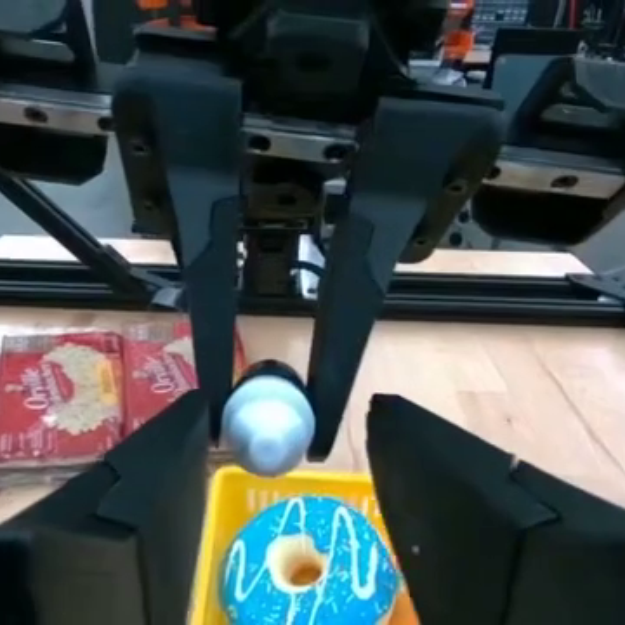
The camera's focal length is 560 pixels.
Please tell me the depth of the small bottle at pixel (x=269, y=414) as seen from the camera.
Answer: Its depth is about 10 cm.
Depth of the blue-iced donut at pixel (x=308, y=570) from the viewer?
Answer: Its depth is about 25 cm.
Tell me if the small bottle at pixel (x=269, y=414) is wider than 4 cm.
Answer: no
